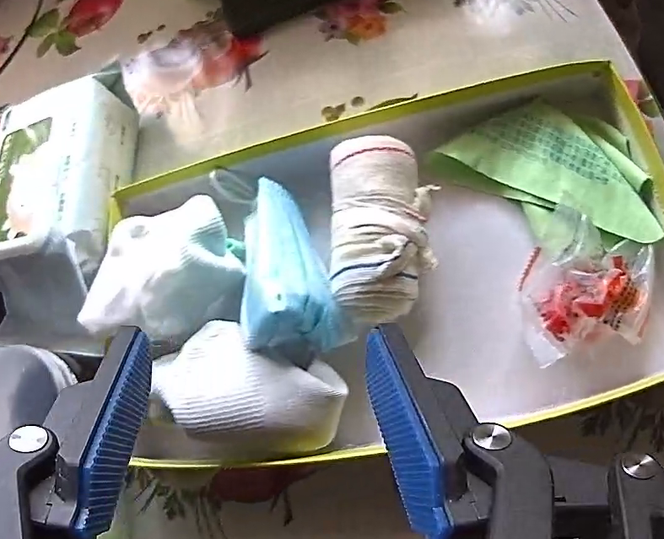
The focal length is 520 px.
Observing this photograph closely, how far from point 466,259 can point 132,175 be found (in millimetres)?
215

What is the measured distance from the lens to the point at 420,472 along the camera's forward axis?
84 millimetres

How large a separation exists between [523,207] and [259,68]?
0.188 m

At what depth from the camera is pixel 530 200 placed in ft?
0.774

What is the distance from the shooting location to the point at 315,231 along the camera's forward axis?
0.270 meters

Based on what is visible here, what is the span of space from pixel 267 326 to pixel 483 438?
0.442ft

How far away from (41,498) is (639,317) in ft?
0.723

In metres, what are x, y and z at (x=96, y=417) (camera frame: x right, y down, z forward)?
(-0.042, 0.028, 0.085)

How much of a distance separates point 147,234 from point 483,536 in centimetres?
21.4

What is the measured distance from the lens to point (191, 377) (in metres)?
0.209

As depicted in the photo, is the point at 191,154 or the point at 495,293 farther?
the point at 191,154

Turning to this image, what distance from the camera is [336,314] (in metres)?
0.225

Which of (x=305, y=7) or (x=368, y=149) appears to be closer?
(x=368, y=149)

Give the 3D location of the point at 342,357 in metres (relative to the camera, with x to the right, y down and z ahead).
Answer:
(0.006, 0.042, 0.248)

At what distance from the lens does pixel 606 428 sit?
211mm

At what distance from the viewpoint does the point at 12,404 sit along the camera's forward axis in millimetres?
227

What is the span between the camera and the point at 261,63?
31.6 cm

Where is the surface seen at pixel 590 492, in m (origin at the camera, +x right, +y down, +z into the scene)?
(0.045, 0.039, 0.076)

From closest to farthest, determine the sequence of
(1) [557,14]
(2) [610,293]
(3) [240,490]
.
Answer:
(2) [610,293] → (3) [240,490] → (1) [557,14]

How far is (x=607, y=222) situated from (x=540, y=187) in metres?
0.038

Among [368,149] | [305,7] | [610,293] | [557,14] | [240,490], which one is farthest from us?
[305,7]

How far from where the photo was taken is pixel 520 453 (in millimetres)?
81
